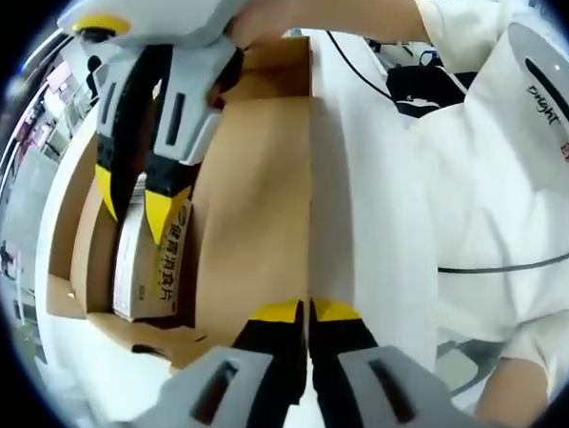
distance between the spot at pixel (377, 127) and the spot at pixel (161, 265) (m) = 0.27
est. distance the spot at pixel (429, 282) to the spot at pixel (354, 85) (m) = 0.28
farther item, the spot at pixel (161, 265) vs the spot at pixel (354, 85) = spot at pixel (354, 85)
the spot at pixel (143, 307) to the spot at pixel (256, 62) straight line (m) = 0.27
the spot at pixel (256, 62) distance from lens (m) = 0.19
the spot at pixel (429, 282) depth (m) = 0.14
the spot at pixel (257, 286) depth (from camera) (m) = 0.17
